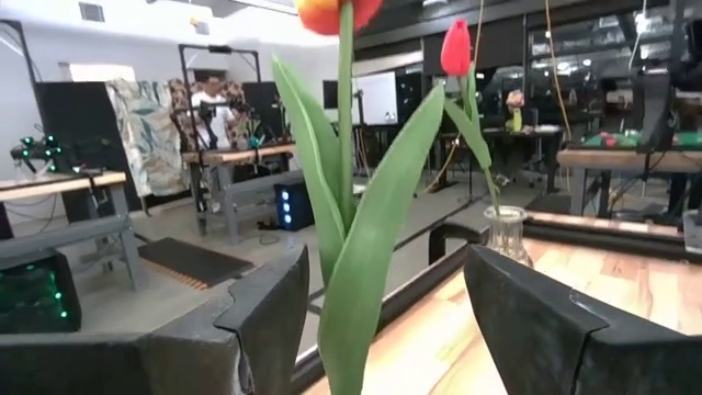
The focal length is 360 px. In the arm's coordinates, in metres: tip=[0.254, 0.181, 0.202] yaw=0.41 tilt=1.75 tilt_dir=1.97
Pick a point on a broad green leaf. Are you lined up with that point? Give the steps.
Broad green leaf: pixel (354, 292)
Spot straight below the gripper: (387, 262)
Gap right in the picture ≈ -0.010 m
Gap up in the picture ≈ -0.006 m
Picture right, in the arm's axes = (cos(yaw), sin(yaw)) = (cos(0.41), sin(0.41)) = (0.917, 0.399)
Picture up, in the arm's axes = (-sin(yaw), cos(yaw)) = (-0.399, 0.917)
Move = gap right × picture right + gap up × picture up = -0.010 × (0.917, 0.399) + (-0.006) × (-0.399, 0.917) = (-0.007, -0.009) m
Target = tip + move = (0.254, 0.181) + (-0.007, -0.009) = (0.247, 0.172) m
Distance to move = √((-0.007)² + (-0.009)²) = 0.011 m
Lined up (within 0.02 m)? 0.011 < 0.02, so yes
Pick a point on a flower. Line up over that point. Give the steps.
Flower: pixel (456, 40)
Spot straight below the gripper: (387, 262)
Gap right in the picture ≈ 0.092 m
Gap up in the picture ≈ 0.248 m
Picture right, in the arm's axes = (cos(yaw), sin(yaw)) = (cos(0.41), sin(0.41)) = (0.917, 0.399)
Picture up, in the arm's axes = (-sin(yaw), cos(yaw)) = (-0.399, 0.917)
Move = gap right × picture right + gap up × picture up = 0.092 × (0.917, 0.399) + 0.248 × (-0.399, 0.917) = (-0.015, 0.264) m
Target = tip + move = (0.254, 0.181) + (-0.015, 0.264) = (0.239, 0.445) m
Distance to move = √((-0.015)² + 0.264²) = 0.264 m
Lined up before moving (within 0.02 m)? 0.264 ≥ 0.02, so no
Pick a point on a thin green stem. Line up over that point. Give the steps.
Thin green stem: pixel (344, 213)
Spot straight below the gripper: (387, 262)
Gap right in the picture ≈ -0.013 m
Gap up in the picture ≈ 0.000 m
Picture right, in the arm's axes = (cos(yaw), sin(yaw)) = (cos(0.41), sin(0.41)) = (0.917, 0.399)
Picture up, in the arm's axes = (-sin(yaw), cos(yaw)) = (-0.399, 0.917)
Move = gap right × picture right + gap up × picture up = -0.013 × (0.917, 0.399) + 0.000 × (-0.399, 0.917) = (-0.012, -0.005) m
Target = tip + move = (0.254, 0.181) + (-0.012, -0.005) = (0.242, 0.176) m
Distance to move = √((-0.012)² + (-0.005)²) = 0.013 m
Lined up before moving (within 0.02 m)? 0.013 < 0.02, so yes
